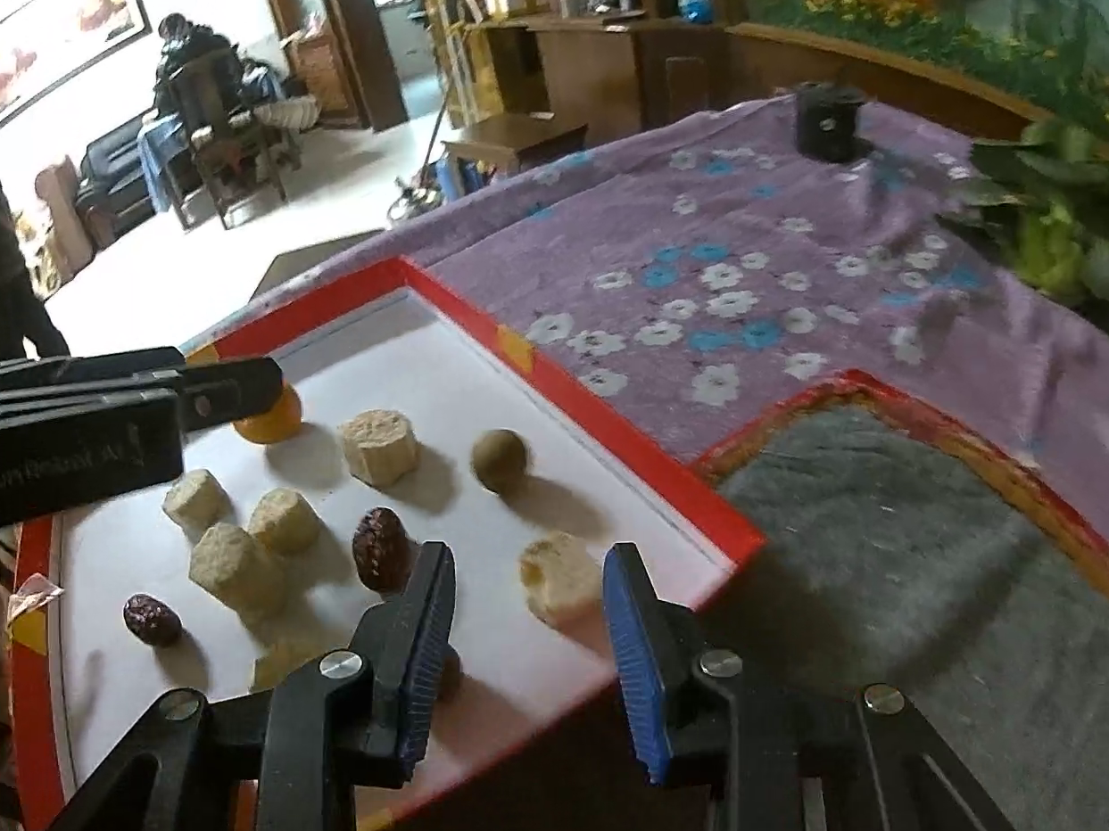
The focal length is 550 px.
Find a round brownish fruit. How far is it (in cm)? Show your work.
Pixel: (500, 459)
Edge pixels: (500, 429), (500, 497)
Apparent span = 497 − 429 = 68 px
Real span ≈ 2.5 cm
Distance from the camera = focal length × real span / apparent span = 550 × 2.5 / 68 = 20.2 cm
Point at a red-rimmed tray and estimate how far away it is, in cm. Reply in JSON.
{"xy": [586, 418], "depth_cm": 20.4}
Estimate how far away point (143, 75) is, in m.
2.941
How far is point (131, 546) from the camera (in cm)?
20.4
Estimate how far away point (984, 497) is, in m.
0.155
